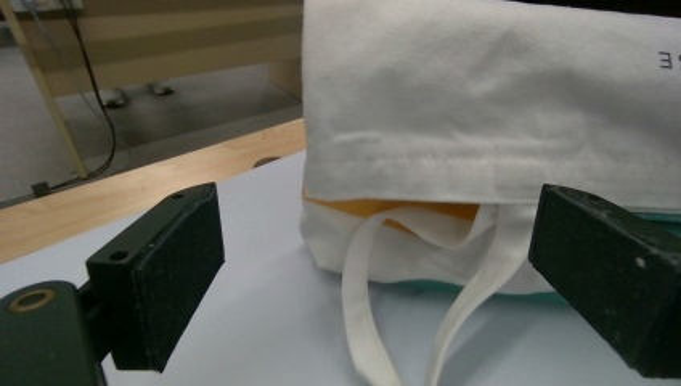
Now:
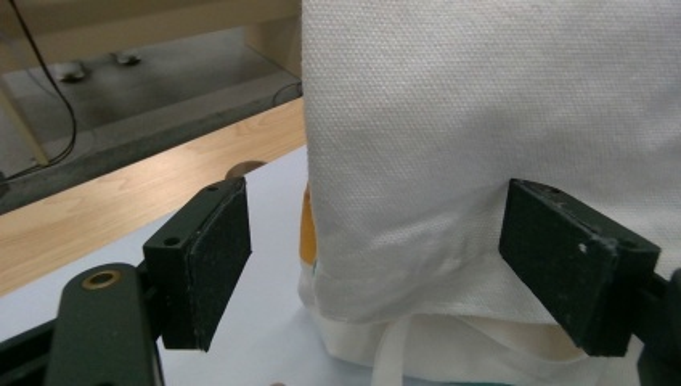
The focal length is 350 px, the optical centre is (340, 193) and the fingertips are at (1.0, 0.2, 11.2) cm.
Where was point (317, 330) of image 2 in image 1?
[311, 255]
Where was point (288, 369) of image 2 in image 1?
[283, 293]
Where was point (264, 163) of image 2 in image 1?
[277, 158]
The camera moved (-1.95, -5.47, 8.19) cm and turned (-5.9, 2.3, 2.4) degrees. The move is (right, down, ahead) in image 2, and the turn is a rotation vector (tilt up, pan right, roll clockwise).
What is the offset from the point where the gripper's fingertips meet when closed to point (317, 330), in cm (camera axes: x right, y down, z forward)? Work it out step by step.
In image 1: (311, 255)
Lens distortion: small
Without the rotation = (311, 255) rotated by (5.9, -2.3, -2.4) degrees = (299, 220)
Disparity in y = 220 - 330 = -110 px
Pixels from centre = 220 - 193 = 27 px
Depth = (focal length · move down - pixels from centre · move ahead) / disparity = (350 · (-5.47) - 27 · 8.19) / (-110) = (-1914.5 - 221.13) / (-110) = -2135.63 / (-110) = 19.4 cm
Right of the camera = (x - centre x) · depth / focal length = (317 - 340) · 19.4 / 350 = -1.3 cm
Down from the camera = (y - centre y) · depth / focal length = (330 - 193) · 19.4 / 350 = 7.6 cm
From the fingertips = (right, down, depth) - fingertips = (-1.3, 7.6, 19.4) - (1.0, 0.2, 11.2) = (-2.3, 7.4, 8.2) cm
Would closing now pinch that exact spot? no
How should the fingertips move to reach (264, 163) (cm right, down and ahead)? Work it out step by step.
In image 1: (277, 158)
Lens distortion: small
Without the rotation = (277, 158) rotated by (5.9, -2.3, -2.4) degrees = (259, 124)
Disparity in y = 124 - 163 = -39 px
Pixels from centre = 124 - 193 = -69 px
Depth = (focal length · move down - pixels from centre · move ahead) / disparity = (350 · (-5.47) - (-69) · 8.19) / (-39) = (-1914.5 - (-565.11)) / (-39) = -1349.39 / (-39) = 34.6 cm
Right of the camera = (x - centre x) · depth / focal length = (264 - 340) · 34.6 / 350 = -7.5 cm
Down from the camera = (y - centre y) · depth / focal length = (163 - 193) · 34.6 / 350 = -3.0 cm
From the fingertips = (right, down, depth) - fingertips = (-7.5, -3.0, 34.6) - (1.0, 0.2, 11.2) = (-8.5, -3.2, 23.4) cm
Would closing now pinch that exact spot? no
